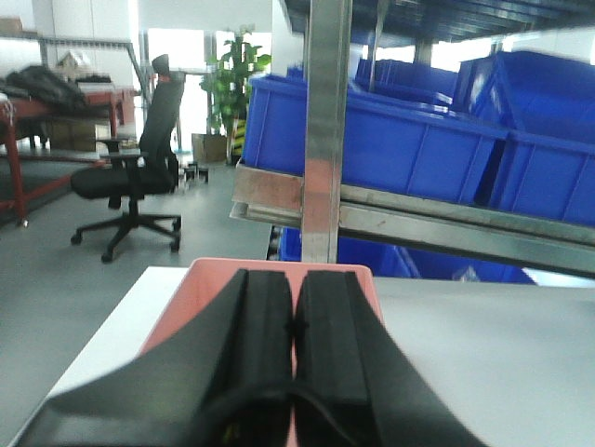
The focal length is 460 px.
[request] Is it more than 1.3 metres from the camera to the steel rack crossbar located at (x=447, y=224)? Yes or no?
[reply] No
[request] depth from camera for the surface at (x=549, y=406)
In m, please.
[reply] 0.517
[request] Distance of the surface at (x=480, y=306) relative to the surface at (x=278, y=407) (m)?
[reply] 0.717
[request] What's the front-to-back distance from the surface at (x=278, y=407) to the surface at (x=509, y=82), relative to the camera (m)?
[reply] 0.860
